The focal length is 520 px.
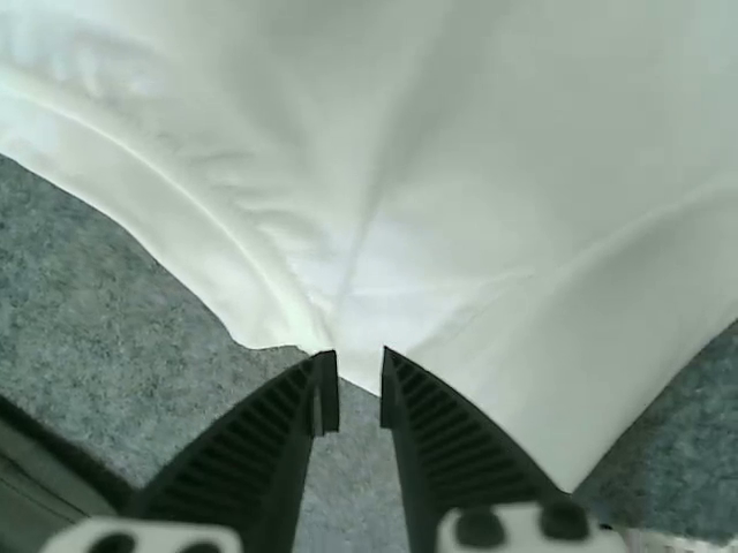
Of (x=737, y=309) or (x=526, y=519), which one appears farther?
(x=737, y=309)

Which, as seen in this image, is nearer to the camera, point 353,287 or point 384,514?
point 353,287

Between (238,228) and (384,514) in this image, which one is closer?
(238,228)

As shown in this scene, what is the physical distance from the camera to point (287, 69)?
152 millimetres

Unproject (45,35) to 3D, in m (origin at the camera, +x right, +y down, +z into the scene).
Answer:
(-0.090, -0.068, 0.145)

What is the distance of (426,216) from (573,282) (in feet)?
0.191

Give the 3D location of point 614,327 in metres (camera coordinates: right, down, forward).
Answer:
(0.089, 0.019, 0.191)

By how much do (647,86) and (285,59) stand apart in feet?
0.353

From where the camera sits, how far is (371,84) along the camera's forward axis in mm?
155

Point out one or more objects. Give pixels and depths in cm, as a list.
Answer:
- white shirt [437, 172]: 16.7 cm

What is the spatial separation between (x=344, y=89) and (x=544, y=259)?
0.287ft

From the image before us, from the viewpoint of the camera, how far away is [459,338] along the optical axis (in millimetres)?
193

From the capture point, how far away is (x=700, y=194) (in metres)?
0.170

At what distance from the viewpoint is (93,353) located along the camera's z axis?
193 millimetres

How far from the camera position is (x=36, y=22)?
143 millimetres

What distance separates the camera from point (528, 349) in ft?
0.639

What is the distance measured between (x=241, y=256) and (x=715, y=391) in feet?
0.616

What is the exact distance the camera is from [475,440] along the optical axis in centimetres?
9.6
